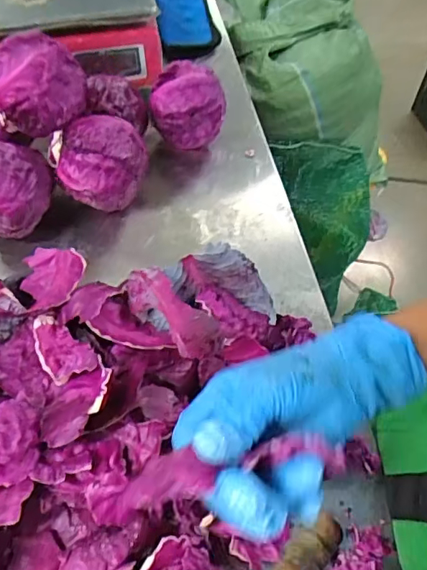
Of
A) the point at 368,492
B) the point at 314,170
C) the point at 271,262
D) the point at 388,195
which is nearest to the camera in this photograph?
the point at 368,492

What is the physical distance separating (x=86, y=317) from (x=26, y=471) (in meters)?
0.125

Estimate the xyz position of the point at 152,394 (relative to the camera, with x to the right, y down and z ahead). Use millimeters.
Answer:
(-45, 81, 391)

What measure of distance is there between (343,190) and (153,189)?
0.593 m

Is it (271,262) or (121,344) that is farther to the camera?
(271,262)

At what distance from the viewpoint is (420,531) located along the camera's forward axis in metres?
0.357

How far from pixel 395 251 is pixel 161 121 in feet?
3.869

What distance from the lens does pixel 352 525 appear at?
418mm

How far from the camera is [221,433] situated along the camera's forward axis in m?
0.254

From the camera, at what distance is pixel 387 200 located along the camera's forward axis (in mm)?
1645

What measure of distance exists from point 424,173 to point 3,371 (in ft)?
5.378

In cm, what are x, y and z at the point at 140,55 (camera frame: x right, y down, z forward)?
(-9.4, -29.6, 65.9)

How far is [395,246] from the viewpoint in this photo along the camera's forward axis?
162.3cm

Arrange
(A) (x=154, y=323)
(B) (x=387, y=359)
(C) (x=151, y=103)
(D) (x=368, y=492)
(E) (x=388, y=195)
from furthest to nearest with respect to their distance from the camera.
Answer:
(E) (x=388, y=195)
(C) (x=151, y=103)
(A) (x=154, y=323)
(D) (x=368, y=492)
(B) (x=387, y=359)

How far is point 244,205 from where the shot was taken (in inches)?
23.42

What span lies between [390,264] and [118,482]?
138.2 centimetres

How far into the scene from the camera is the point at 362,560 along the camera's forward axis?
395 millimetres

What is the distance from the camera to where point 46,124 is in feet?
1.716

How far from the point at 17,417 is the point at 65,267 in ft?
0.531

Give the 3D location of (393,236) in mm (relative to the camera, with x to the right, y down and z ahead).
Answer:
(559, -153, 1624)

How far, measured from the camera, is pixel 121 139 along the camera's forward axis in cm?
53.2

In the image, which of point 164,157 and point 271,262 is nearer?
point 271,262

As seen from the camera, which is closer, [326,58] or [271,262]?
[271,262]
